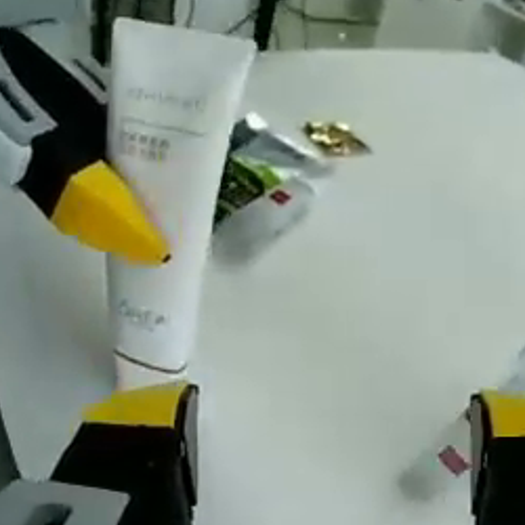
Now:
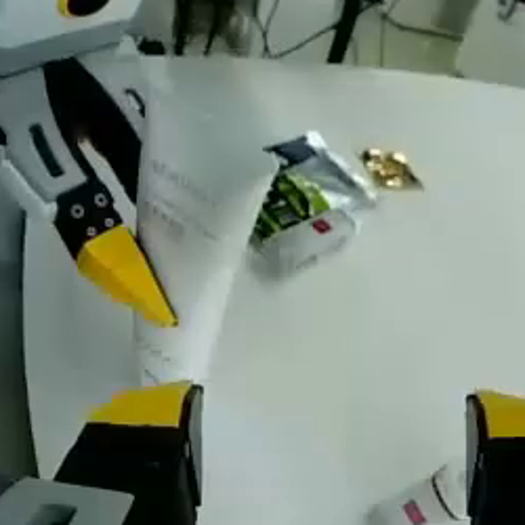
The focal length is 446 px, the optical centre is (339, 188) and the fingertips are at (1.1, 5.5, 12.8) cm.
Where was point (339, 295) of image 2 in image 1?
[308, 267]
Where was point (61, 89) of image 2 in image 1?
[20, 54]
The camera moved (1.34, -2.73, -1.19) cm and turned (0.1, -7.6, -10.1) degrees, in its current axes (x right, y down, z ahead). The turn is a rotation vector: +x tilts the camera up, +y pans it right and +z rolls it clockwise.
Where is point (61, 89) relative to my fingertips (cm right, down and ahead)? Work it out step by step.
In image 1: (20, 54)
Lens distortion: too large to triangulate
Depth ≈ 17.1 cm
Right of the camera ≈ -12.6 cm
Down from the camera ≈ -4.5 cm
From the fingertips = (right, down, depth) - fingertips = (-12.6, -4.5, 17.1) - (1.1, 5.5, 12.8) = (-13.7, -10.0, 4.3) cm
Would closing now pinch that exact spot? no
